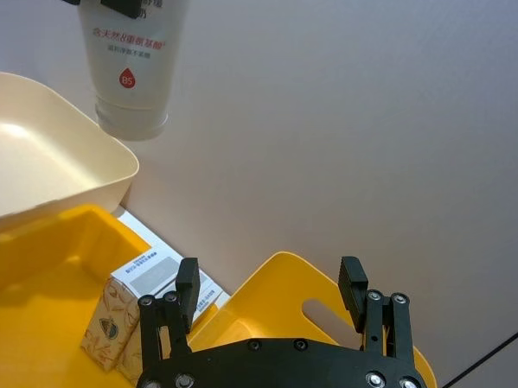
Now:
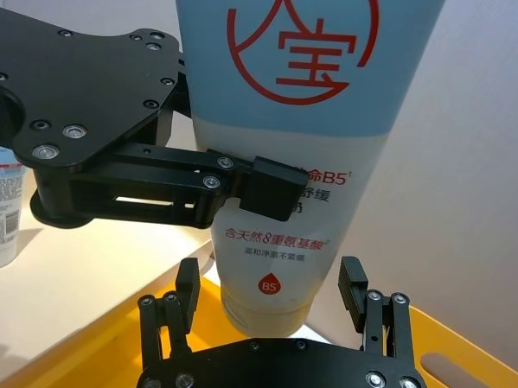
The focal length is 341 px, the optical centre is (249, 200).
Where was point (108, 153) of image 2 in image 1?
out of view
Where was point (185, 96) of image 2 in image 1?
out of view
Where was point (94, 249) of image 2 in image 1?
out of view
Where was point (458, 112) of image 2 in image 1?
[354, 79]
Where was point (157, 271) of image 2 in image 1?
hidden
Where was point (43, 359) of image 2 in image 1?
out of view
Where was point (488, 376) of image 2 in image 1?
hidden
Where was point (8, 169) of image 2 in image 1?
out of view
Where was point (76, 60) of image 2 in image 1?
out of view
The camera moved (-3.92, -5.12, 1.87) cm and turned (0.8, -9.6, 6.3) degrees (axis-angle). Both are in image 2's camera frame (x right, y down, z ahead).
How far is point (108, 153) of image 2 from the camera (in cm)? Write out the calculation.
In image 1: out of view, so can't triangulate
Depth ≈ 10.8 cm
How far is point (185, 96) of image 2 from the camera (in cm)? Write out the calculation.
In image 1: out of view, so can't triangulate
Depth ≈ 14.5 cm
